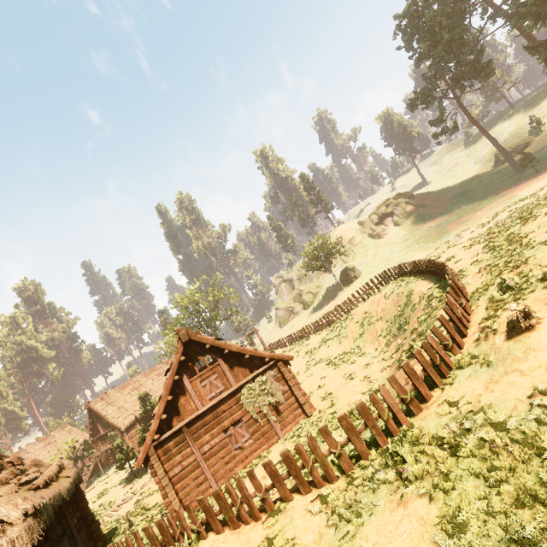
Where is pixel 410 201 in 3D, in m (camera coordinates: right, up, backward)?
(27.26, 14.35, -54.34)

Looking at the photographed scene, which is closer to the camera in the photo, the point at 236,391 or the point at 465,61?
the point at 236,391

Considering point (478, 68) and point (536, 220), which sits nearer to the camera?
point (536, 220)

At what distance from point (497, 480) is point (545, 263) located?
8.08m

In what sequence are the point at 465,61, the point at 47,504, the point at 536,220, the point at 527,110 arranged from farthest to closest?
the point at 527,110, the point at 465,61, the point at 536,220, the point at 47,504

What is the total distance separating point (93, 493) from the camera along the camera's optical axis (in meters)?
25.3

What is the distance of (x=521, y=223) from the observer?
46.4 feet

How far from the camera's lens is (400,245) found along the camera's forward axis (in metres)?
45.3

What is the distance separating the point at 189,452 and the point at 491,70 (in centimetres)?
5603

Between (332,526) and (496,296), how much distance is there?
28.8 ft

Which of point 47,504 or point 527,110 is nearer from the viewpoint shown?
point 47,504

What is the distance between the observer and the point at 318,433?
12859mm

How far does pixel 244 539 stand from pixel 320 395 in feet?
35.6

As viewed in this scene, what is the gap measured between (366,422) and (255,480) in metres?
3.55

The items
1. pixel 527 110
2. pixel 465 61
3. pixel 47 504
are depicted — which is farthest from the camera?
pixel 527 110

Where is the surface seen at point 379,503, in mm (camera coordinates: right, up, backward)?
(2228, -4862, -5773)

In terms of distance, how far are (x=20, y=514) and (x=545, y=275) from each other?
17.6m

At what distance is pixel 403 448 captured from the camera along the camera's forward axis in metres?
6.48

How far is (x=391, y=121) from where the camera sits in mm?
77000

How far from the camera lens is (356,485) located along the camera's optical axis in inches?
262

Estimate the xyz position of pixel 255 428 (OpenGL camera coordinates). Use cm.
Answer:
(-100, -840, -1481)

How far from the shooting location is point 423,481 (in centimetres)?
555

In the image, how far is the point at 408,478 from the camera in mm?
5691
